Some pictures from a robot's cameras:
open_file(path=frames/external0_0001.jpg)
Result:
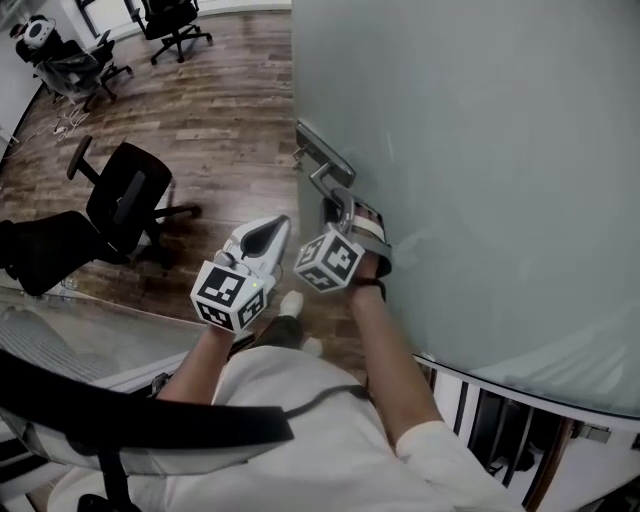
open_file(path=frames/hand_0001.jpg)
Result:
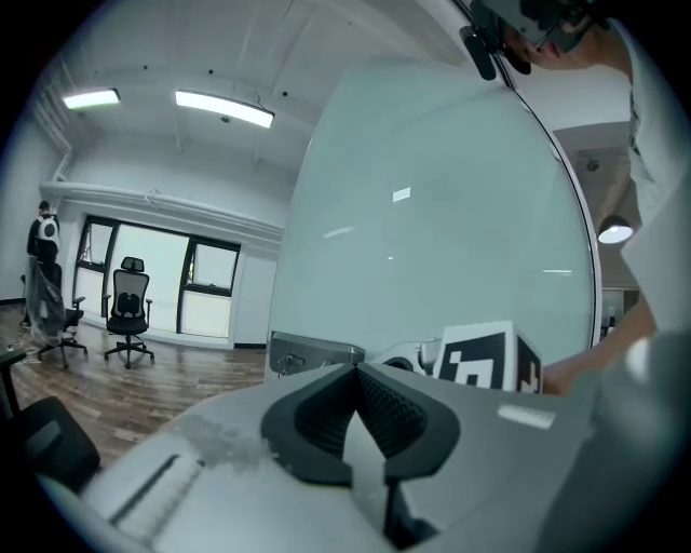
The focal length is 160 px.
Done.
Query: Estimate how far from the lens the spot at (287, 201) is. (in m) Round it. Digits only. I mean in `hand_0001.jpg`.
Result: 2.5
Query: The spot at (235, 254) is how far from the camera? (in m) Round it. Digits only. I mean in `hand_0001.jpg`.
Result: 2.3
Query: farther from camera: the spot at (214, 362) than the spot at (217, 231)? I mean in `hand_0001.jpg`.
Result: no
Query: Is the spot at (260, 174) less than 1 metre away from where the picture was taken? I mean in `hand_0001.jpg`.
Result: no
